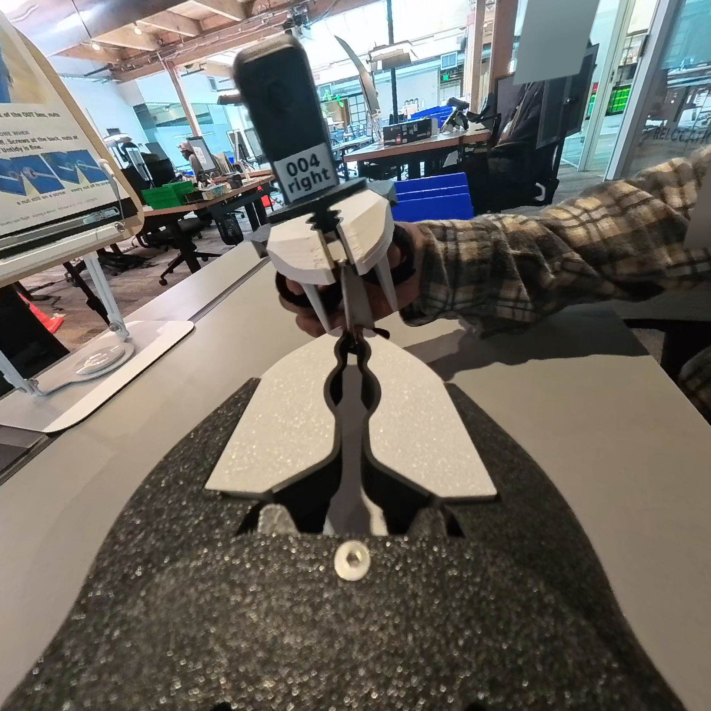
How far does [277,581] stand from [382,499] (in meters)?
0.033

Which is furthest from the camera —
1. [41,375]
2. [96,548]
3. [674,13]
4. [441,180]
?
[674,13]

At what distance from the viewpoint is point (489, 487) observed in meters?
0.065

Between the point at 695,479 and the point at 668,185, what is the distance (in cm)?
24.5

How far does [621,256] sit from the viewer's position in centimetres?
26.4

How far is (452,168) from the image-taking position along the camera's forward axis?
1775 mm

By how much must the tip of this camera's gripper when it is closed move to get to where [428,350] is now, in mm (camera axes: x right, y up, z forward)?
(83, -5, 194)

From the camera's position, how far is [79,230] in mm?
363

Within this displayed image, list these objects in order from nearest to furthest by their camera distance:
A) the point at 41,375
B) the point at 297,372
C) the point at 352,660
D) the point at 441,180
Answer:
the point at 352,660
the point at 297,372
the point at 41,375
the point at 441,180

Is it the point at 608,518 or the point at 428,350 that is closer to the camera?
the point at 608,518

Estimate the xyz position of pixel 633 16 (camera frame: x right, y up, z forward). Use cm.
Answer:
(297.4, 362.4, 319.2)

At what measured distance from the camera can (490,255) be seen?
0.260 m

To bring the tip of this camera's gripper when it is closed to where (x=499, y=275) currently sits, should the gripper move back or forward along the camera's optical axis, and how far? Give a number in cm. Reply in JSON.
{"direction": "forward", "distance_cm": 12.5}

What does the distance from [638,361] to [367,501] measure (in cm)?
27.7

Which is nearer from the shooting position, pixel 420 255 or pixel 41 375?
pixel 420 255

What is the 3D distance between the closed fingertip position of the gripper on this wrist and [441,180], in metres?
0.652

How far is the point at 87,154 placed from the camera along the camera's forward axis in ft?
1.247

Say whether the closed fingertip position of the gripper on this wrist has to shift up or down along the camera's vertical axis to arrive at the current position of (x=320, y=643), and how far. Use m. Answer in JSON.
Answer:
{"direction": "down", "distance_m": 0.049}

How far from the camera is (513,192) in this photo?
1738 millimetres

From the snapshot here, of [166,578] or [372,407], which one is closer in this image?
[166,578]

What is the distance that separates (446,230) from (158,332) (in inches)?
18.01

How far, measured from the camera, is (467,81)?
478.2 cm

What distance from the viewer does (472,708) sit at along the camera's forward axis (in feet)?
0.122

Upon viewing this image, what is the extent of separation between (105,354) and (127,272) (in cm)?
420.3

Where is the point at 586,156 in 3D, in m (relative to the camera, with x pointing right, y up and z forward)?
(3.050, 2.635, 3.941)

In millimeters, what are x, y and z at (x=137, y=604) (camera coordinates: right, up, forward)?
(-32, -37, 44)

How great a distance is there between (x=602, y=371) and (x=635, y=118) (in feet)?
14.215
